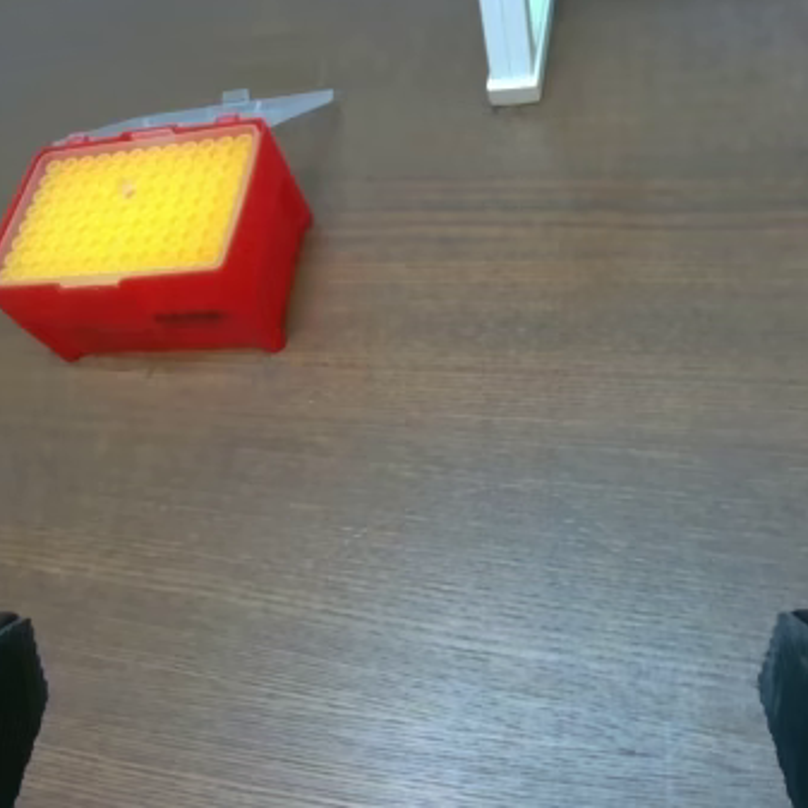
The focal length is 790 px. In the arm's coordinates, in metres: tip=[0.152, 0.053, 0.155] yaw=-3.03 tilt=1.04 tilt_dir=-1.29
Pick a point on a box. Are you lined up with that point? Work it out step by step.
Box: at (147, 243)
Going straight down, the gripper lands at: (549, 752)
Gap right in the picture ~ -0.145 m
Gap up in the picture ~ 0.184 m
Picture right, in the arm's axes = (cos(yaw), sin(yaw)) = (cos(-3.03), sin(-3.03)) = (-0.994, -0.111)
Picture up, in the arm's axes = (-sin(yaw), cos(yaw)) = (0.111, -0.994)
Move = gap right * picture right + gap up * picture up = -0.145 * (-0.994, -0.111) + 0.184 * (0.111, -0.994) = (0.165, -0.167) m
Goal = tip + move = (0.152, 0.053) + (0.165, -0.167) = (0.317, -0.114) m
Length of the move = sqrt(0.165**2 + (-0.167)**2) = 0.235 m
Lined up (within 0.02 m)? 0.235 >= 0.02, so no
